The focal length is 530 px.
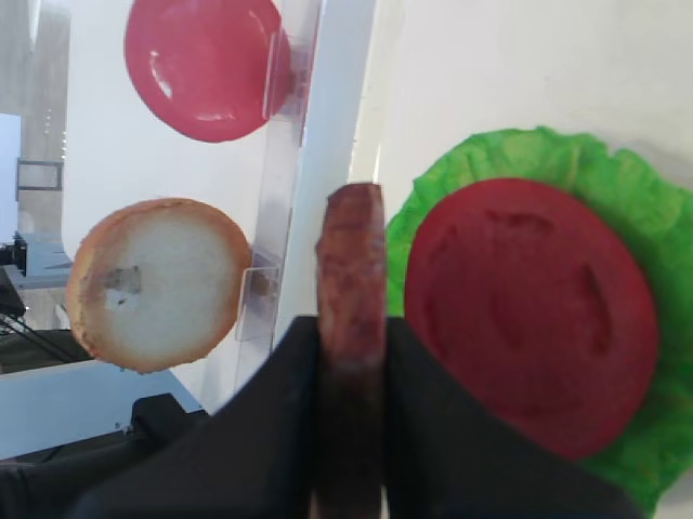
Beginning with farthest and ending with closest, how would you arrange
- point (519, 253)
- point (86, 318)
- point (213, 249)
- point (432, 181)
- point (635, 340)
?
point (213, 249), point (86, 318), point (432, 181), point (519, 253), point (635, 340)

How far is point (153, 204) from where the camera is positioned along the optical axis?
27.6cm

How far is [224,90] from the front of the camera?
0.265 m

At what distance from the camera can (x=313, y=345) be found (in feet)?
0.334

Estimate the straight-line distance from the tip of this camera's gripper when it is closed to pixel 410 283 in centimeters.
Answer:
7.1

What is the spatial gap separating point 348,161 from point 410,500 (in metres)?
0.202

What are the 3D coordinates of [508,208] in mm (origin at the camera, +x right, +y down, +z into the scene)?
(47, -10, 157)

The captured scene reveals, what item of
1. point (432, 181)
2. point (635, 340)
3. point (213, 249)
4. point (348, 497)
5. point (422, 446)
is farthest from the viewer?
point (213, 249)

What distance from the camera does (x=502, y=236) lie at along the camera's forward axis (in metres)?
0.159

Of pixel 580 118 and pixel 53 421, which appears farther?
pixel 53 421

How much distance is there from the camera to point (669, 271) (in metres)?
0.132

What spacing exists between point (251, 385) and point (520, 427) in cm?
9.9

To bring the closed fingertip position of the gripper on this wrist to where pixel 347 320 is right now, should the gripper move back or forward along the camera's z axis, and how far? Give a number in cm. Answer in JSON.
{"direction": "back", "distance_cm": 2.5}

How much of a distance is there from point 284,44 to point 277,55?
15mm

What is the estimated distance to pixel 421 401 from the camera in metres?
0.082

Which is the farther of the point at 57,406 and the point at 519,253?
the point at 57,406

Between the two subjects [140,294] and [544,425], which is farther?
[140,294]

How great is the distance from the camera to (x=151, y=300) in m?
0.279

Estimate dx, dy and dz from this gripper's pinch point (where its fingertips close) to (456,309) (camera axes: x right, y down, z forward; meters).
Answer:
(0.036, -0.003, 0.052)

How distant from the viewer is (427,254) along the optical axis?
0.183m

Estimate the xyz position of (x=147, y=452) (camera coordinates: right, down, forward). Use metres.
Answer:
(-0.160, 0.167, 0.424)

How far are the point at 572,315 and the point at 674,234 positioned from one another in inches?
1.24

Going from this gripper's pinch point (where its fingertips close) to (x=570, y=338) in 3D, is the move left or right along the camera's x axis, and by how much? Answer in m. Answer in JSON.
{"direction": "right", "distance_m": 0.060}

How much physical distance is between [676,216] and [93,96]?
1.809 ft

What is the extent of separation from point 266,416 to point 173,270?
0.732 feet

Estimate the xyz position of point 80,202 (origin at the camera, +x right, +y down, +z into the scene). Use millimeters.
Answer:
(-294, -44, 583)

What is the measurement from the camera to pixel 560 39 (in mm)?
174
